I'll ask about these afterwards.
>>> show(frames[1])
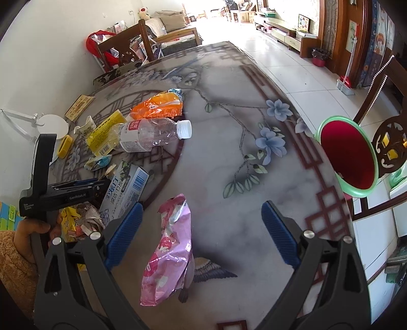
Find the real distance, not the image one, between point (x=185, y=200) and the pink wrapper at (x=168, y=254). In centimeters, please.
About 7 cm.

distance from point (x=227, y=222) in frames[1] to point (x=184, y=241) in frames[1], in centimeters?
About 7 cm.

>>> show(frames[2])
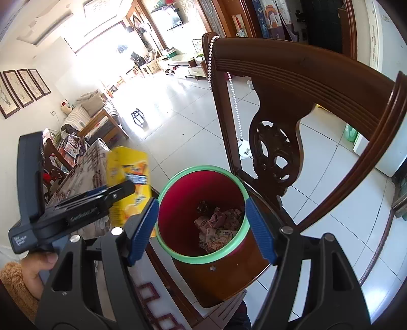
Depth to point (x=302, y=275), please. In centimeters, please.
About 56 cm.

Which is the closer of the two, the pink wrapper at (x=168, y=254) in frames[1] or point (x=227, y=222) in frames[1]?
The pink wrapper at (x=168, y=254) in frames[1].

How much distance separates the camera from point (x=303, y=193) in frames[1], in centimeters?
About 20 cm.

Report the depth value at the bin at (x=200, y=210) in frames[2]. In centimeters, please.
About 51 cm.

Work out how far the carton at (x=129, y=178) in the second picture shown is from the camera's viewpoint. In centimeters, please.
About 20 cm.

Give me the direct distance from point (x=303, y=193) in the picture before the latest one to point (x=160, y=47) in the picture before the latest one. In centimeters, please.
About 215 cm.

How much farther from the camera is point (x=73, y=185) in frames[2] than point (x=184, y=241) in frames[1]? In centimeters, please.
33 cm.

